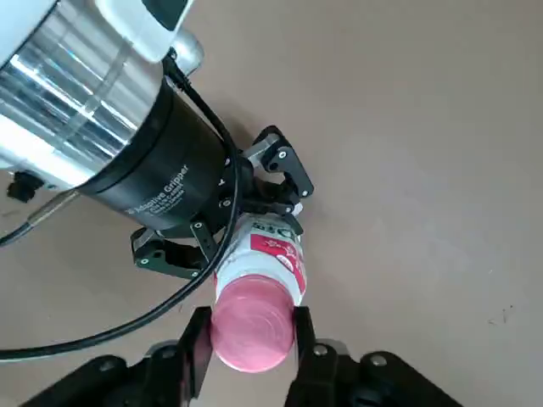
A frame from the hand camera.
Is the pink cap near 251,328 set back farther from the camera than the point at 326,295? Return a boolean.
False
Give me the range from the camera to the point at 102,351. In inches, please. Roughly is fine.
Roughly 14 in.
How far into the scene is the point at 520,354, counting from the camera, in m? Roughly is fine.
Roughly 0.37 m.
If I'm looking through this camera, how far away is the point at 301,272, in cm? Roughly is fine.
Roughly 19 cm.
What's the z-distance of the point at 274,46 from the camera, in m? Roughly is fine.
Roughly 0.32 m.
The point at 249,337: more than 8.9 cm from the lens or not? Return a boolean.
True
